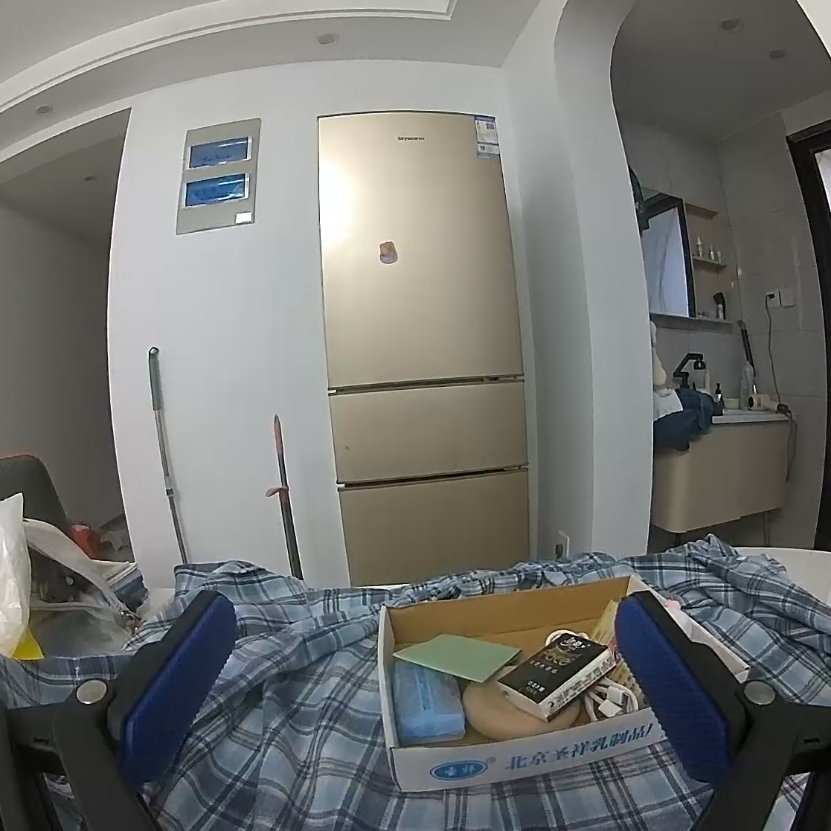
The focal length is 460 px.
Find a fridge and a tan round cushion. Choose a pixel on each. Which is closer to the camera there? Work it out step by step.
Fridge: pixel (420, 296), depth ≈ 113.3 cm
Tan round cushion: pixel (491, 713), depth ≈ 26.3 cm
Depths: 26.3 < 113.3
Closer to the camera: tan round cushion
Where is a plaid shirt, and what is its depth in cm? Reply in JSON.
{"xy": [280, 800], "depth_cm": 19.2}
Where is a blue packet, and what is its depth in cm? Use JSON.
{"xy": [428, 713], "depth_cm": 25.9}
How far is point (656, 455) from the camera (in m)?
1.48
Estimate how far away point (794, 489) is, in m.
1.62
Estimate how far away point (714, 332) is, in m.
1.82
